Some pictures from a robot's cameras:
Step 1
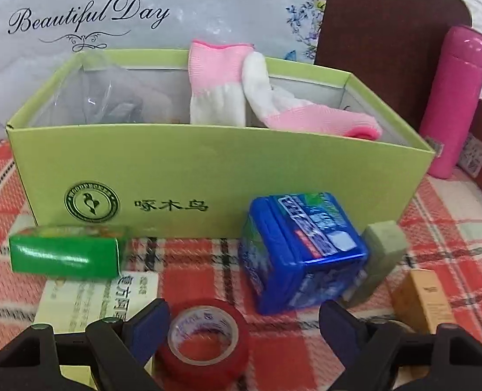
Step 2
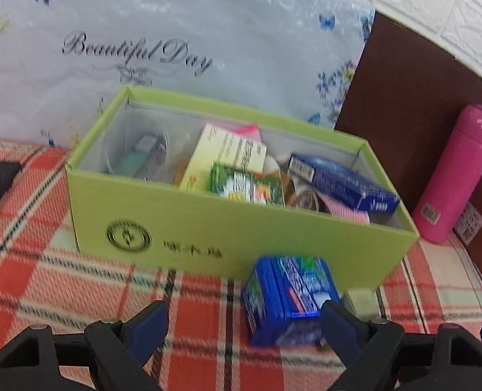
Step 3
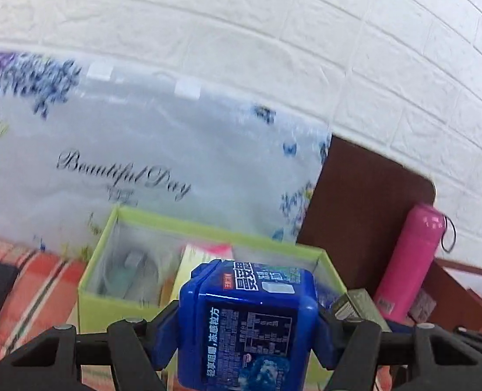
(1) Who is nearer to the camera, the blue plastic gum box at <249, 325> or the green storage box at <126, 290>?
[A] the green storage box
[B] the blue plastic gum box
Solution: B
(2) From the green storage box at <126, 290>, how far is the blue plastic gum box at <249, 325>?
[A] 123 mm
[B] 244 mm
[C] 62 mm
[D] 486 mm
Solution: B
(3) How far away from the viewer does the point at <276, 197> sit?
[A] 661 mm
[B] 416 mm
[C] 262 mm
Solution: B
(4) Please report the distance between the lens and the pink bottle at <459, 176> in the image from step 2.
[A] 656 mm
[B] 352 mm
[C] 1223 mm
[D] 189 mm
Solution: B
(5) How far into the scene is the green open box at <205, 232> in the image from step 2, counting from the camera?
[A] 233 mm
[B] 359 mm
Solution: A
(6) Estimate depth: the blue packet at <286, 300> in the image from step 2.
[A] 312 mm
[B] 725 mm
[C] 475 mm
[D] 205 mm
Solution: D
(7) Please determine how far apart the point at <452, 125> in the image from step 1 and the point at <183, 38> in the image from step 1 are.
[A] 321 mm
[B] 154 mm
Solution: A
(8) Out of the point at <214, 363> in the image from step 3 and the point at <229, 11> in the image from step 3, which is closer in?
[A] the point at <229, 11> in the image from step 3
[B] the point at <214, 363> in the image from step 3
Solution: B
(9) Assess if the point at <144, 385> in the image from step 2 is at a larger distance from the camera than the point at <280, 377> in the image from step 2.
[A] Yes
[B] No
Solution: B
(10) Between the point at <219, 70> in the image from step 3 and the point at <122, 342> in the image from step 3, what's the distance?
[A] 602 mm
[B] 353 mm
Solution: B
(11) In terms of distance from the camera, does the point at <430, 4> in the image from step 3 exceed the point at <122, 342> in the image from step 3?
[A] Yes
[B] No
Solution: A
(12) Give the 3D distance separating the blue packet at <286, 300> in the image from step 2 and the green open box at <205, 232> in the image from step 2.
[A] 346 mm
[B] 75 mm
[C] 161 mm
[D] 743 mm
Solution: B
